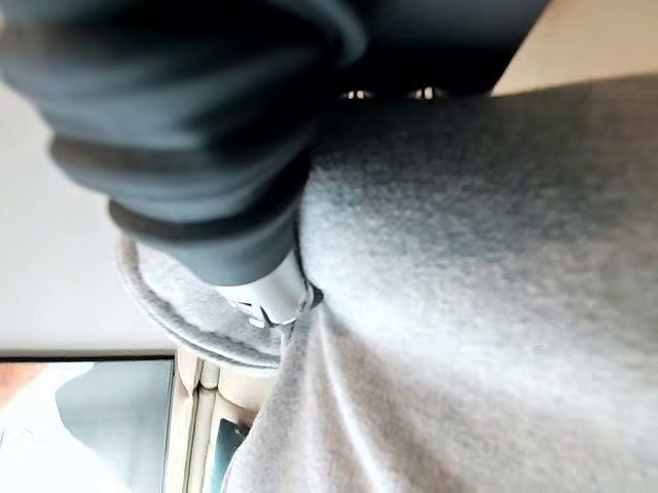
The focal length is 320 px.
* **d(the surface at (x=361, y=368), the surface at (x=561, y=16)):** 42.4 cm
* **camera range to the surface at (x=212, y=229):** 7.3 cm
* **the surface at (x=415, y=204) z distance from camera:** 6.9 cm
